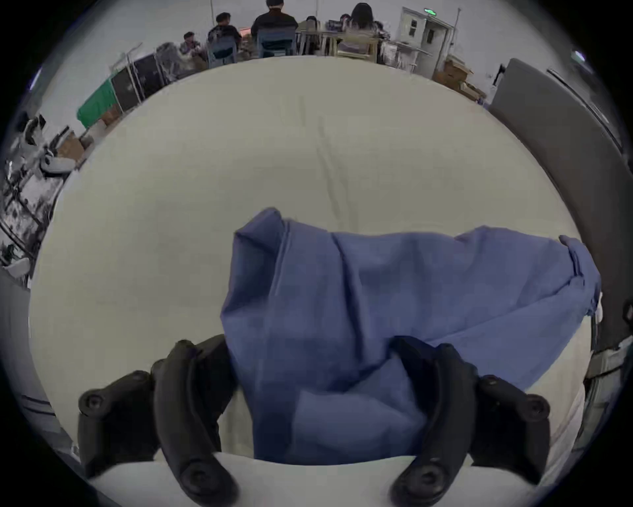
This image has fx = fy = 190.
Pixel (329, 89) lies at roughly 276 mm from the camera.
